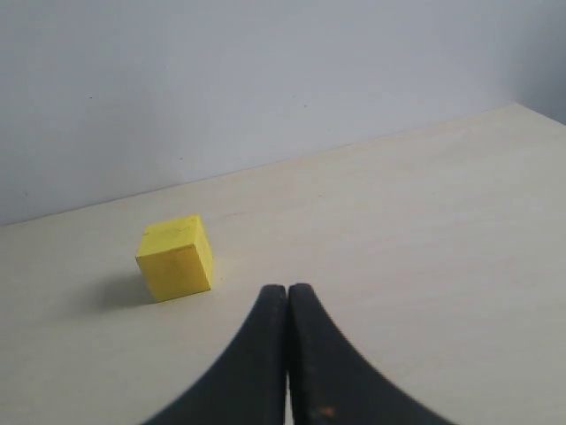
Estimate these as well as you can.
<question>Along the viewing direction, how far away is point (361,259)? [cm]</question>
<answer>Approx. 40.5 centimetres.</answer>
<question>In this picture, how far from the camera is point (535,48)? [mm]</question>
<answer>Approx. 605 millimetres.</answer>
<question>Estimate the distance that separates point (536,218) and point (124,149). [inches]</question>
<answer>Approx. 19.7 inches.</answer>
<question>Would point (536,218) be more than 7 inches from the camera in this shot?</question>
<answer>Yes.</answer>
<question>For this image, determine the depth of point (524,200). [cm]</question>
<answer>Approx. 43.6 centimetres.</answer>
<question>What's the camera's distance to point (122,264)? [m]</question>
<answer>Approx. 0.487 metres.</answer>
